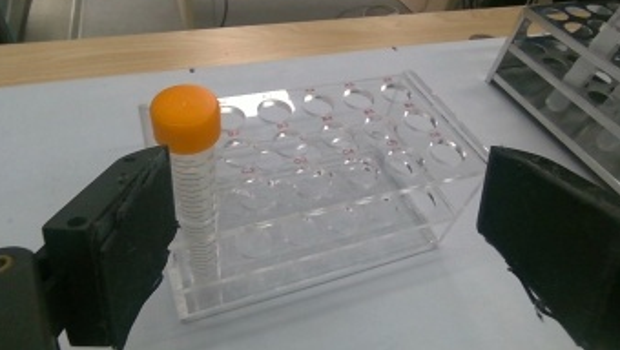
What is the distance between the camera and the spot at (243, 166)? Give it in millimeters.
approx. 171 mm
Give me the depth of the spot at (274, 4). Give it in millimeters.
approx. 1925 mm
Less than 290 mm from the camera: is that where the spot at (199, 66) is? Write 1 for yes and 0 for no.
0
What distance separates the spot at (236, 64) from the camera? Give it in millimeters.
approx. 342 mm
How far is the spot at (489, 208) from the spot at (199, 66)? Give it in millimeters.
approx. 328 mm
Using depth, how far is the spot at (243, 166) from the spot at (274, 4)? Give it in millimeters.
approx. 1951 mm
I need to know if the spot at (119, 294) is closer than 140 mm to the camera. Write 1 for yes and 0 for no.
1
Estimate depth: the spot at (489, 208). Give it in millimeters.
approx. 98 mm
